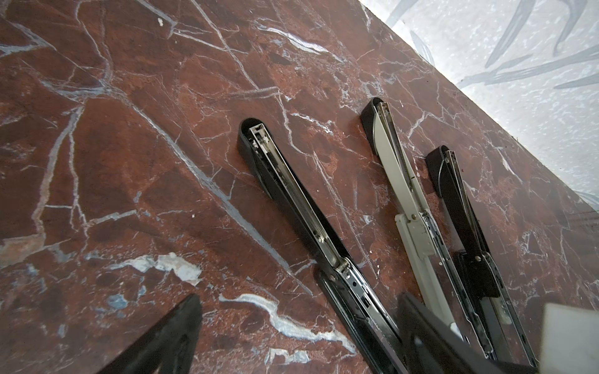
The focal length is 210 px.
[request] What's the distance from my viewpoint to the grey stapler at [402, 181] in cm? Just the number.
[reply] 24.2
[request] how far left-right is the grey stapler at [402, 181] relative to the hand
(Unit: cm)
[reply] 12.2 to the right
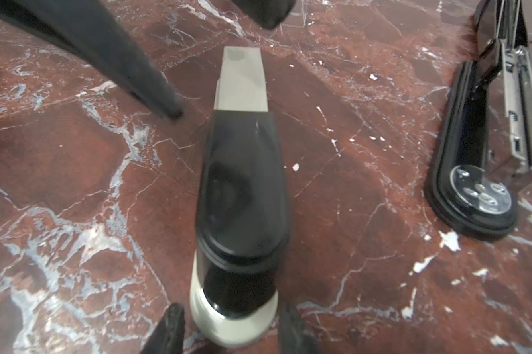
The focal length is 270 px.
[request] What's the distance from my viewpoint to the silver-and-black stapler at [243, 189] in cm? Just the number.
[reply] 7.9
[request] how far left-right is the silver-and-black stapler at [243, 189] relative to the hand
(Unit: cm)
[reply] 0.6 to the right
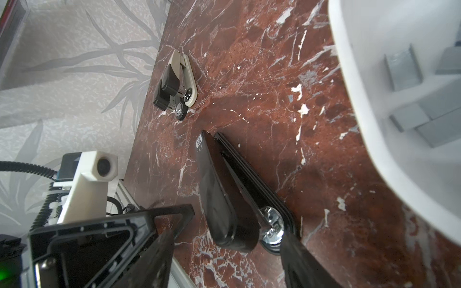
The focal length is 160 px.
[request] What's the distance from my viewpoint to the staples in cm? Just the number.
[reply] 10.7
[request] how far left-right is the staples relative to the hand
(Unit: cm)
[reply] 12.1 to the right
